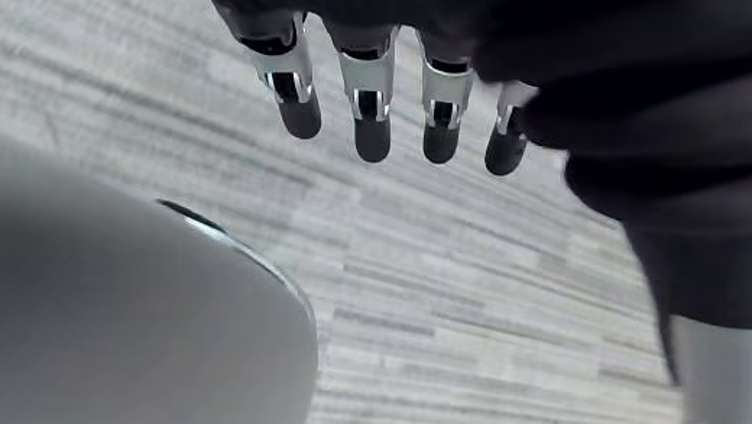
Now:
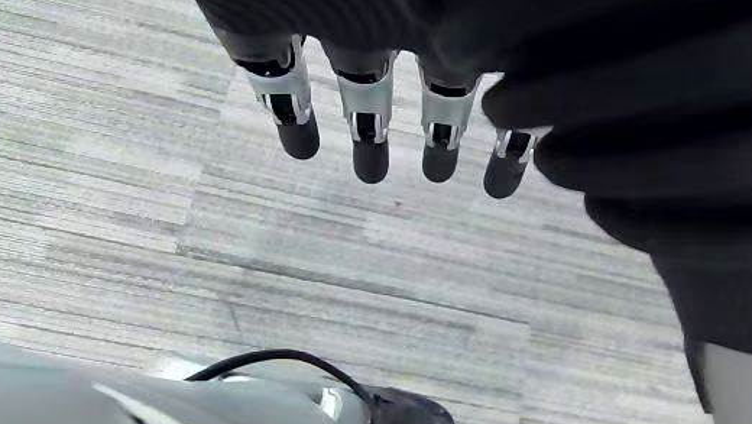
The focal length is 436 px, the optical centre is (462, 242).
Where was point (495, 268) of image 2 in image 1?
[338, 138]
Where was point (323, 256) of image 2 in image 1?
[160, 85]
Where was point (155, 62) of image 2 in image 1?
out of view
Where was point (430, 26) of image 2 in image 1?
on the gripper
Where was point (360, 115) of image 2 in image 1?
moved
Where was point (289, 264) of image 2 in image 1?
[119, 82]
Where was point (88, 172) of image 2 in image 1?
out of view
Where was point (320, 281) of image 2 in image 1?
[155, 108]
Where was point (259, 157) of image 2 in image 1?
out of view
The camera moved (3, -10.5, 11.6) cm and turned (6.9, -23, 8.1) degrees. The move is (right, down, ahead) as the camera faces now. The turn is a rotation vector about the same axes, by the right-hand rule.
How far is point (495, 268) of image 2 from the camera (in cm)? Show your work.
Same point in image 1: (338, 138)
Lens distortion: small
Without the rotation = (338, 138) rotated by (-6.9, 23, -8.1) degrees = (508, 201)
Shift in y = 201 − 268 = -67 px
Pixels from centre = 201 − 242 = -41 px
Depth = (focal length × move down − pixels from centre × move ahead) / shift = (436 × (-10.5) − (-41) × 11.6) / (-67) = (-4578 − (-475.6)) / (-67) = -4102.4 / (-67) = 61.2 cm
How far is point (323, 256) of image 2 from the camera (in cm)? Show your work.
Same point in image 1: (160, 85)
Lens distortion: small
Without the rotation = (160, 85) rotated by (-6.9, 23, -8.1) degrees = (365, 187)
Shift in y = 187 − 256 = -69 px
Pixels from centre = 187 − 242 = -55 px
Depth = (focal length × move down − pixels from centre × move ahead) / shift = (436 × (-10.5) − (-55) × 11.6) / (-69) = (-4578 − (-638)) / (-69) = -3940 / (-69) = 57.1 cm
